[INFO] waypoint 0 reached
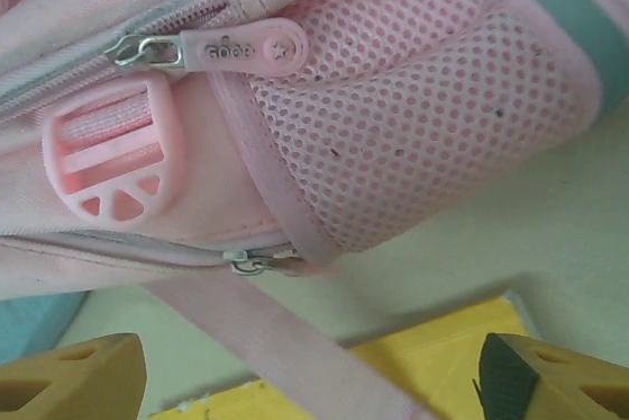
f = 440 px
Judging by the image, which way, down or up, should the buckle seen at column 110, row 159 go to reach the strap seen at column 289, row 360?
down
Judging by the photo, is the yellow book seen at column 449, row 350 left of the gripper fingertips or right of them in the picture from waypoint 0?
right
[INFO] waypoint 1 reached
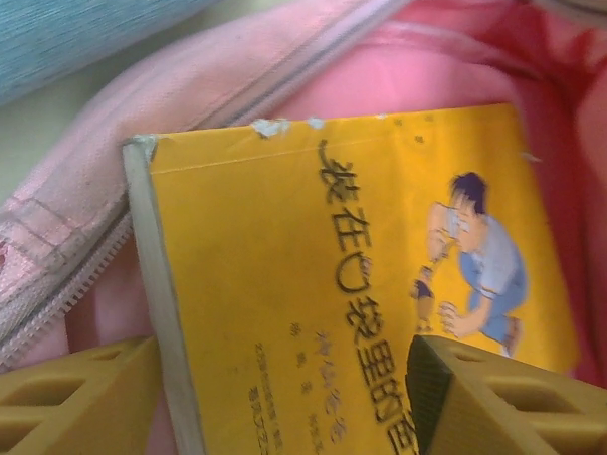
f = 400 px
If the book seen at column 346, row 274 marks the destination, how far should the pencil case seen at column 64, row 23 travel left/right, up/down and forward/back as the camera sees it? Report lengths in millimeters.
64 mm right, 58 mm down and 21 mm forward
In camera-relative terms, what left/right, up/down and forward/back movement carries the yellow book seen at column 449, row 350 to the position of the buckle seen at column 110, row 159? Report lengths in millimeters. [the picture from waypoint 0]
98 mm left, 63 mm up and 47 mm back
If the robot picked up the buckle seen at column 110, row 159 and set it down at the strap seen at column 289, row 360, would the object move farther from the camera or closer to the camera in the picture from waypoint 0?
farther
